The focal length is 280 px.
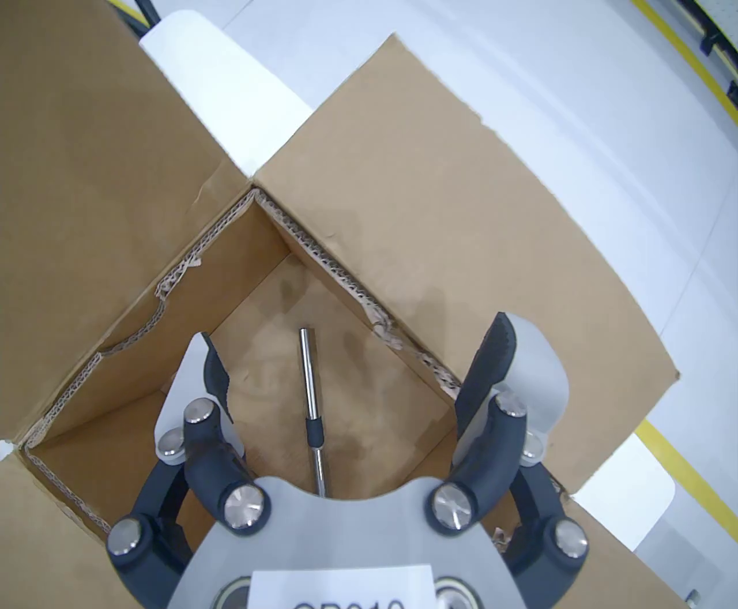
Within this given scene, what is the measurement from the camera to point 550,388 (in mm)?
79

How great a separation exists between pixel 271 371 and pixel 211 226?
18.8 cm

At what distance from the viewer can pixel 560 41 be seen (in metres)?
1.01

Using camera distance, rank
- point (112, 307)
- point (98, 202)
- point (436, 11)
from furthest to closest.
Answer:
point (436, 11) → point (112, 307) → point (98, 202)

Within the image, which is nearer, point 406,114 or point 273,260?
point 406,114

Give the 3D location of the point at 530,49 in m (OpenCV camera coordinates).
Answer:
(0.697, -1.005, 1.009)

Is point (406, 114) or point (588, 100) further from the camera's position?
point (588, 100)

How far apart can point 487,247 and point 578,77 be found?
1476mm

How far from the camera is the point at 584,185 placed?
1.02 meters

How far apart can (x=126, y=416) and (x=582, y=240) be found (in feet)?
1.27

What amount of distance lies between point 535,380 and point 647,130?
1691mm

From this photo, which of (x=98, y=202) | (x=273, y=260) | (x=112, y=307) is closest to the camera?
(x=98, y=202)

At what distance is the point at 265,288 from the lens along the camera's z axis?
0.31m

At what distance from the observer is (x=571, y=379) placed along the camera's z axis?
17.5cm

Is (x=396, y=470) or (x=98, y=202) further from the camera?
(x=396, y=470)

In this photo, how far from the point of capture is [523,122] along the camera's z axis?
1009 millimetres

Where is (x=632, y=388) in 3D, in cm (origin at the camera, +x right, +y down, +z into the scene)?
(19.0, 6.0, 17.7)

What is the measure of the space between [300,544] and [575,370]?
0.20 m

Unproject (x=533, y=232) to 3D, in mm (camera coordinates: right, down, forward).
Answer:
(110, -43, 169)

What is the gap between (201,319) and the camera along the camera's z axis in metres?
0.26

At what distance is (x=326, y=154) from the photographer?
0.538 ft

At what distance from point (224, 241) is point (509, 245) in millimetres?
183

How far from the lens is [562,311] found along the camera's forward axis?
0.17 metres
